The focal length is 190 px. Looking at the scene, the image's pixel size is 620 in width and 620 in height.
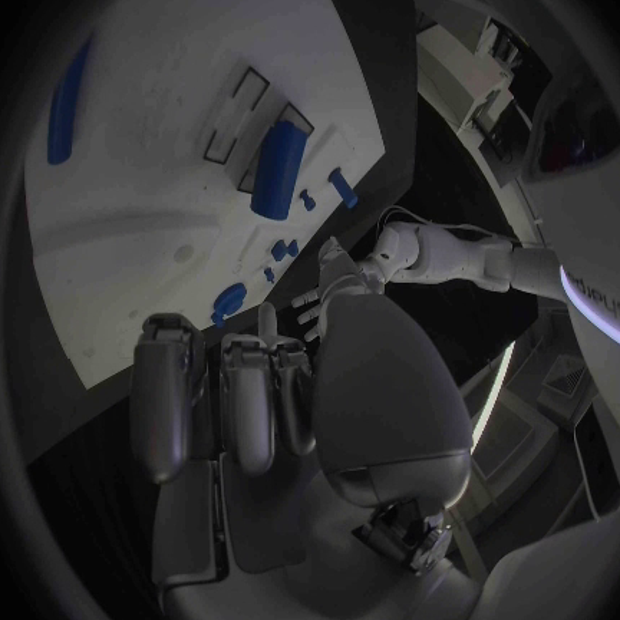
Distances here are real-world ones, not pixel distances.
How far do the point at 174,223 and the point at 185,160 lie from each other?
43 millimetres

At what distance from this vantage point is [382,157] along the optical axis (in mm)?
289

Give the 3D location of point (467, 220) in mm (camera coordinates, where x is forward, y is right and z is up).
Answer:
(950, 1010, 475)

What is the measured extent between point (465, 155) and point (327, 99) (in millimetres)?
1396

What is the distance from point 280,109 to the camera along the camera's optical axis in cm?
10.7

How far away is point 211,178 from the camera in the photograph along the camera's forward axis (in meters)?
0.131

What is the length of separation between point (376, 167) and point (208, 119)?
1.006ft

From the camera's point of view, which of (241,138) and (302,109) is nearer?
(241,138)

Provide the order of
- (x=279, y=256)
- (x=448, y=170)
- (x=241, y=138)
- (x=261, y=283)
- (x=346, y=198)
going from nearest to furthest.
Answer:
(x=241, y=138)
(x=346, y=198)
(x=279, y=256)
(x=261, y=283)
(x=448, y=170)

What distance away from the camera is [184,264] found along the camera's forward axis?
0.161 m

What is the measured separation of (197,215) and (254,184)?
0.059 meters

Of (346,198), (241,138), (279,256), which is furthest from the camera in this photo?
(279,256)

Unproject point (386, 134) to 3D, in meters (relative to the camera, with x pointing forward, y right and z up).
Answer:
(0.236, 0.115, 0.217)

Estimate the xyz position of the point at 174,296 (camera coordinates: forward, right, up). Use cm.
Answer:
(19.4, -15.8, 1.3)

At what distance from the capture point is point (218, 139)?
0.100 meters

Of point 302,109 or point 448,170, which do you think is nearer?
point 302,109

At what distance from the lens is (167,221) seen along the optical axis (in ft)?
0.400

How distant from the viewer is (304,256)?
43.7cm

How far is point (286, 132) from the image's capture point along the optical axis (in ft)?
0.371

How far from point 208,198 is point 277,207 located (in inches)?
2.56

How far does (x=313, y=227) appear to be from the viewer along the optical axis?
0.344 m

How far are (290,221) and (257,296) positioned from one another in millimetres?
200

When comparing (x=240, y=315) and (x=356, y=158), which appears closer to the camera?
(x=356, y=158)
